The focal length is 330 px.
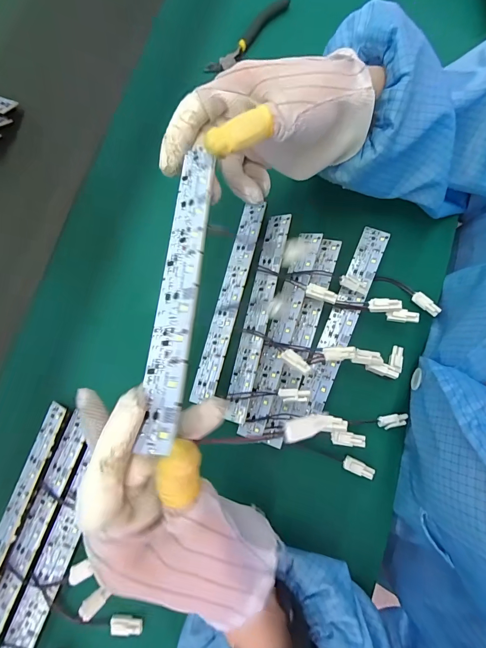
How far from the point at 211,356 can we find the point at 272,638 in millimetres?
188

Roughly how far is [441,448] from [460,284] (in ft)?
0.507

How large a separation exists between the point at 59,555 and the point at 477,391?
331mm

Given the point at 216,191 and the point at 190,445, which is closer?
the point at 190,445

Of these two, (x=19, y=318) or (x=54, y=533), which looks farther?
(x=19, y=318)

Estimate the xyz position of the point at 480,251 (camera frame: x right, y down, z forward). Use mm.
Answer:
(231, -70, 326)

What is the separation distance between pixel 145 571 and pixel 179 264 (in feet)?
0.498

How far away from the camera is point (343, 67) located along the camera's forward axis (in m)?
0.212

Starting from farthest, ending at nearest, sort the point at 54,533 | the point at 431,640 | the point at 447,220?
the point at 447,220, the point at 54,533, the point at 431,640

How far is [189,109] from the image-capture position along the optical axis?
0.222 metres

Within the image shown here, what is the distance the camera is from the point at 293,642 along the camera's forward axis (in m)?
0.193

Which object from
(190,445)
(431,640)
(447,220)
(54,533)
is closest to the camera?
(190,445)

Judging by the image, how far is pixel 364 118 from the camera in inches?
8.72

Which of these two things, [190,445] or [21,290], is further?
[21,290]

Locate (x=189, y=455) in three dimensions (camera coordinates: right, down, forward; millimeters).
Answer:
(-23, 58, 146)

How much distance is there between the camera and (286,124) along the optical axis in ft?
0.666

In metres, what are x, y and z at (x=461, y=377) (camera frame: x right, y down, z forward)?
(0.142, 0.035, 0.218)

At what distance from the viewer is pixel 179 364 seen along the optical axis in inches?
6.56

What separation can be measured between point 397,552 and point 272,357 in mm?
208

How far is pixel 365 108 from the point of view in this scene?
21.6 cm

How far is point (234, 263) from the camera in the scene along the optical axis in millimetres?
310

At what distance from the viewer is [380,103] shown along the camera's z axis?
0.225 meters

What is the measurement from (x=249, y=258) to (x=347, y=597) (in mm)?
259
